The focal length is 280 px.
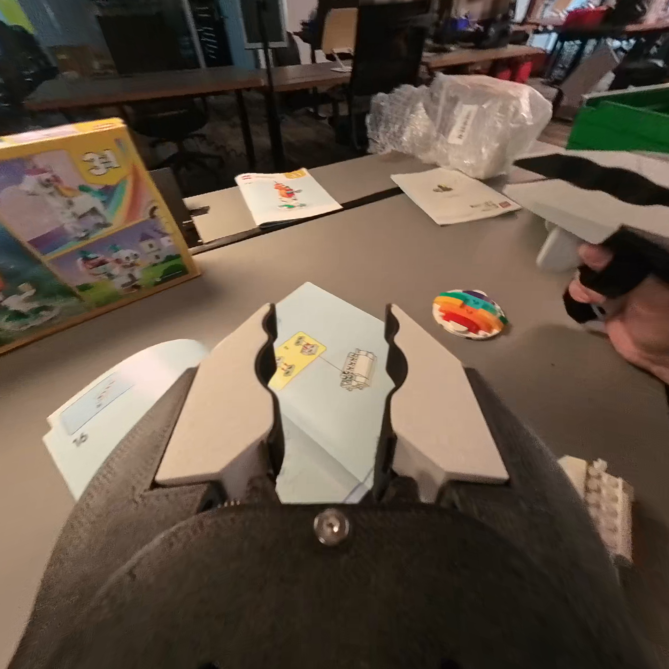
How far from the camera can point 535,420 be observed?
20.1 centimetres

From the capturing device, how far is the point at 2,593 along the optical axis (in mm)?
149

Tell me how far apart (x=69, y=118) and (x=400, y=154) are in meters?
2.238

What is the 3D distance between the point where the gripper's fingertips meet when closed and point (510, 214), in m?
0.373

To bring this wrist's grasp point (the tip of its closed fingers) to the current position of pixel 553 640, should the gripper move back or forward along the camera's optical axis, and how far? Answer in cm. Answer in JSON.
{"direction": "back", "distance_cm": 11.4}

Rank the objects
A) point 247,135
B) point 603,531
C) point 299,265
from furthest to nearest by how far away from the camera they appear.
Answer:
point 247,135, point 299,265, point 603,531

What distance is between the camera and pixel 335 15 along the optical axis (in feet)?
5.953

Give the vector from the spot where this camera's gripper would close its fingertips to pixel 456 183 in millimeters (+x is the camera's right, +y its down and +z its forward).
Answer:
(197, -230, 302)

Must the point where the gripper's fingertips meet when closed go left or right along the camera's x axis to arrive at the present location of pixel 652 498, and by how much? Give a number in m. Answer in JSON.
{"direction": "right", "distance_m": 0.189}

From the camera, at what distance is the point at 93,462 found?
0.151 meters

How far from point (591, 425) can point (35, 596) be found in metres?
0.348

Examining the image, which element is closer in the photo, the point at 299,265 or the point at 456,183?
the point at 299,265

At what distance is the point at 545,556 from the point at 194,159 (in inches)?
119.36

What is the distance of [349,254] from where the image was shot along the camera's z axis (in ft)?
1.115

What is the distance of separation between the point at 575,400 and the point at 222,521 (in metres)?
0.256

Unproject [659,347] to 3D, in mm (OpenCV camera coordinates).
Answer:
(221, 9, 191)

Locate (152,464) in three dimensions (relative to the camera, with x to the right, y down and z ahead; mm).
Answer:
(-41, 29, 64)

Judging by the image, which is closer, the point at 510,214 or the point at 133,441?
the point at 133,441

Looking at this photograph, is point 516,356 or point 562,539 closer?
point 562,539

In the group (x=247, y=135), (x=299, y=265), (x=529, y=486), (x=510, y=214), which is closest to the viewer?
(x=529, y=486)

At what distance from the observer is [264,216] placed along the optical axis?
0.397 m

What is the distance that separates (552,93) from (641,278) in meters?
5.939

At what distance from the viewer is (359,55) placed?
1.528 metres

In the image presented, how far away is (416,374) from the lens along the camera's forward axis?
90 mm

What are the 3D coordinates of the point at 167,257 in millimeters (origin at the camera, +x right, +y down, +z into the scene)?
(-171, -79, 287)

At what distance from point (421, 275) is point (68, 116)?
2480 mm

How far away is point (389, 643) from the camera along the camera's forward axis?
3.8 centimetres
